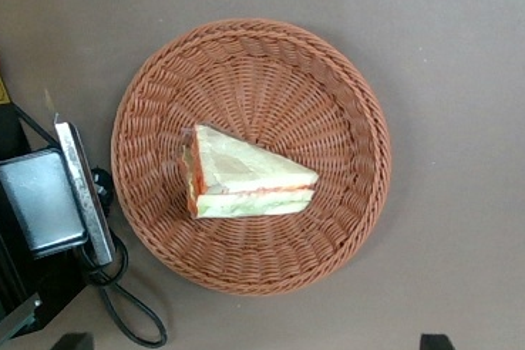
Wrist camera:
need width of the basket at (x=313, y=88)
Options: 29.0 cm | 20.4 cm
29.0 cm
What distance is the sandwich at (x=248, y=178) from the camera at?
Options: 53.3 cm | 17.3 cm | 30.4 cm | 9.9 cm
53.3 cm
